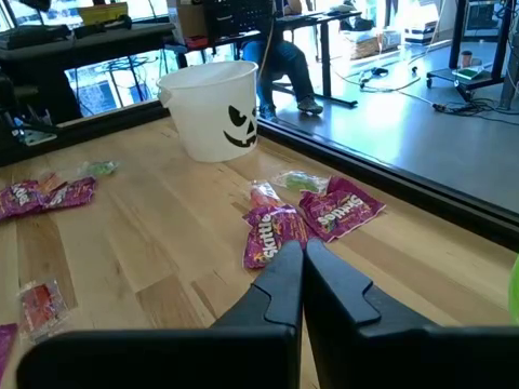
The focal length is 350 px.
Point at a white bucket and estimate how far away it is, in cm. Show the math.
Pixel: (208, 91)
Edge pixels: (171, 115), (254, 109)
Size in pixels = √((254 - 171)² + (115 - 109)²) = 83 px
Physical size ≈ 11.6 cm
Distance = focal length × physical size / size in pixels = 350 × 11.6 / 83 = 48.9 cm
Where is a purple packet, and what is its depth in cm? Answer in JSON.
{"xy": [341, 210], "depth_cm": 36.4}
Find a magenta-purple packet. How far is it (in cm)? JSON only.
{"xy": [16, 200], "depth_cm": 46.2}
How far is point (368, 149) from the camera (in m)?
2.528
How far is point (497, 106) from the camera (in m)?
2.853
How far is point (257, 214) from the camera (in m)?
0.356
